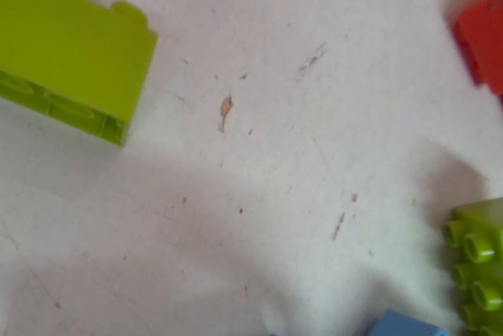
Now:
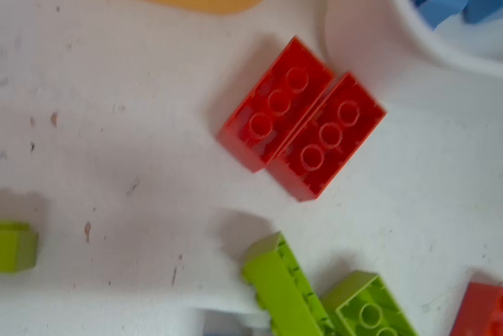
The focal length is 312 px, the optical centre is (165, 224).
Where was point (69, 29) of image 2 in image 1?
out of view
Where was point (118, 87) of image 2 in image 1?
out of view
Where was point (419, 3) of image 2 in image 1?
out of view
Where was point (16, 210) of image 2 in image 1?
hidden
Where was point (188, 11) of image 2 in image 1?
out of view
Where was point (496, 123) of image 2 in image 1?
out of view
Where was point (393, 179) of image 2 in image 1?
out of view
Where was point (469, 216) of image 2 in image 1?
out of view
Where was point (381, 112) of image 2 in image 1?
out of view
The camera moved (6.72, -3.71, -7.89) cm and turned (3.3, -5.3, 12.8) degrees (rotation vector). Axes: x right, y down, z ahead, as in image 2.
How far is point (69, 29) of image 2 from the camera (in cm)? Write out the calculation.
In image 1: out of view, so can't triangulate
Depth by eye ≈ 18.4 cm
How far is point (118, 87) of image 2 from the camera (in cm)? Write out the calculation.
In image 1: out of view, so can't triangulate
Depth by eye ≈ 18.6 cm
